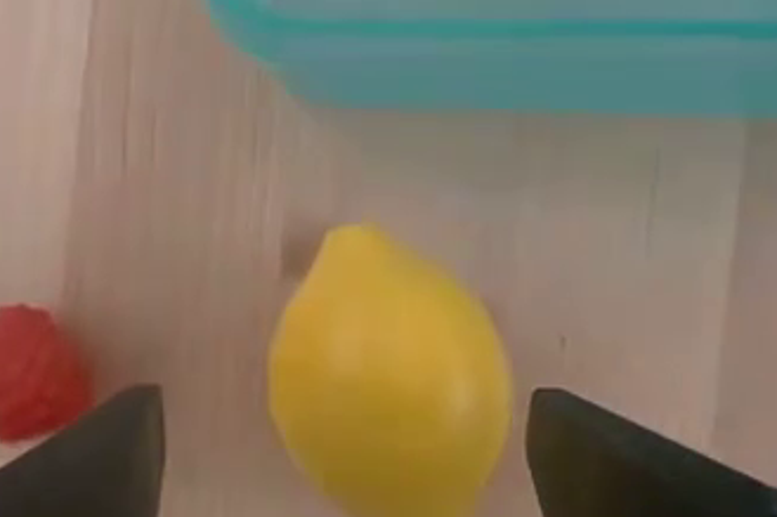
Query: Is the raspberry right of the gripper or left of it?
Result: left
Query: left/right distance from the fingertips to the yellow lemon
(Unit: millimetres) Roughly is fine. Positive means right.
Result: 7
Query: How far forward until the jaws are level with the yellow lemon? (Unit: millimetres) Roughly is fine.
Result: 14
Query: Where along the depth axis is the raspberry, counting from the camera? (Unit: millimetres) Roughly is fine.
Result: 149
